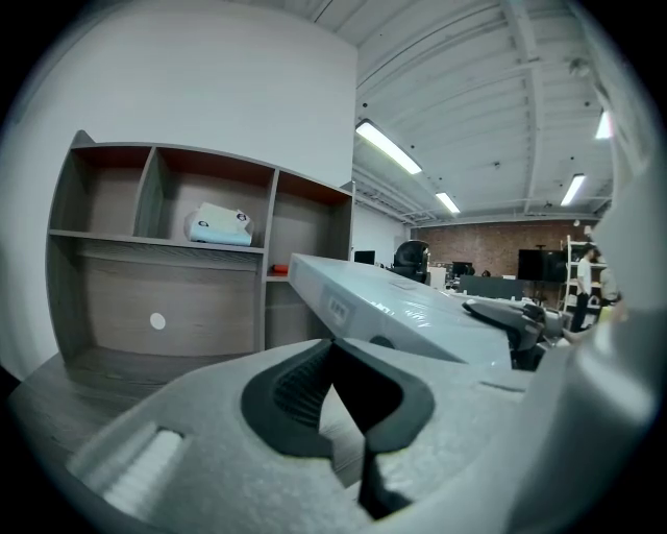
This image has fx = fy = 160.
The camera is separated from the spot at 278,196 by 47.6 cm.
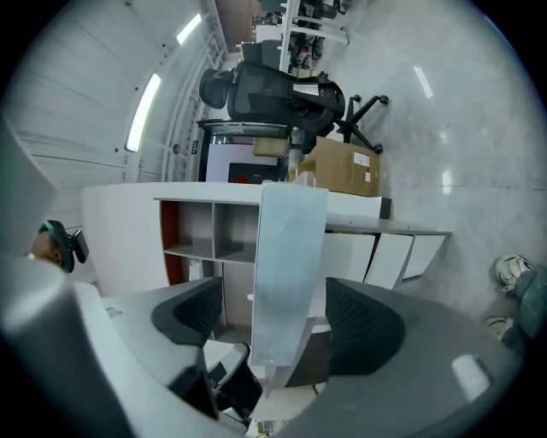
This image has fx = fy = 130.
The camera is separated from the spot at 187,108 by 217.5 cm.
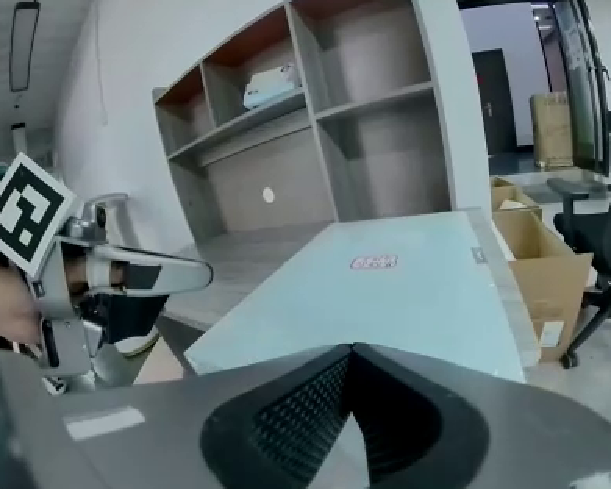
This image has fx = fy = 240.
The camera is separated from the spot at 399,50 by 40.2 cm.
